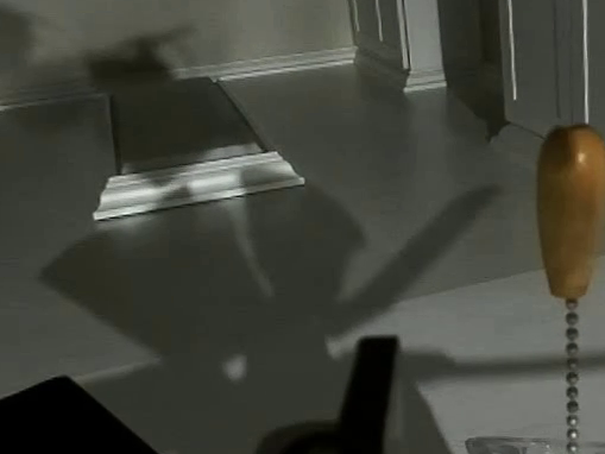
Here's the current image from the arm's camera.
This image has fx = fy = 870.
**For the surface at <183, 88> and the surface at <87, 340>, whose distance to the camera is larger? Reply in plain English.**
Of the surface at <183, 88> and the surface at <87, 340>, the camera is farther from the surface at <183, 88>.

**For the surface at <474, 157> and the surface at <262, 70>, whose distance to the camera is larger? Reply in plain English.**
Of the surface at <474, 157> and the surface at <262, 70>, the camera is farther from the surface at <262, 70>.

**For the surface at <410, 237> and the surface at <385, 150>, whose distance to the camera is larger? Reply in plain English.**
Of the surface at <410, 237> and the surface at <385, 150>, the camera is farther from the surface at <385, 150>.

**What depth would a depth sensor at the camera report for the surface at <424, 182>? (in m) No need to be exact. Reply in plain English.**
The camera sees the surface at <424, 182> at a depth of 2.3 meters.

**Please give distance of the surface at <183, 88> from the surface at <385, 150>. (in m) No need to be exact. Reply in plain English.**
The actual distance between the surface at <183, 88> and the surface at <385, 150> is close to 1.3 meters.

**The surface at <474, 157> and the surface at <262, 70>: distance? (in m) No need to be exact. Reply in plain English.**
The distance of the surface at <474, 157> from the surface at <262, 70> is about 1.9 meters.

